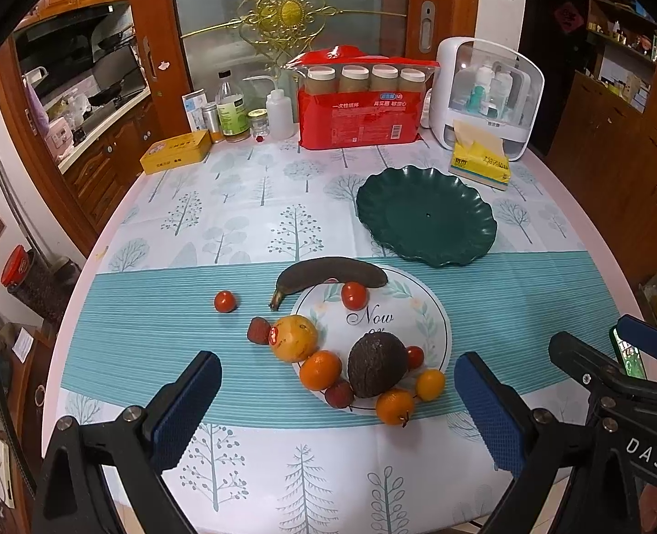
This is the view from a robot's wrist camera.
11 centimeters — is pixel (363,513) closer than that to the camera? Answer yes or no. Answer: no
What's the distance from my viewpoint to pixel (153,369)? Measure in centimetres. Leave out the unit. Answer: 30.2
How far is pixel (284,217) away from pixel (529,319)? Measure in centimetres. Leave out the unit. Answer: 42.0
camera to pixel (529,319) distance pls
Measure in centimetres. Leave out the unit. Answer: 32.8
What's the straight distance from pixel (274,206) over to pixel (153,369)? Measure in centimetres. Leave out the unit. Answer: 33.2
Tell me how far it is between pixel (290,144) and pixel (314,414). Measure in centimetres. Leave out the unit. Answer: 58.5
Determine whether pixel (290,144) is located at a distance greater than 100 centimeters from the camera. Answer yes or no. Answer: no
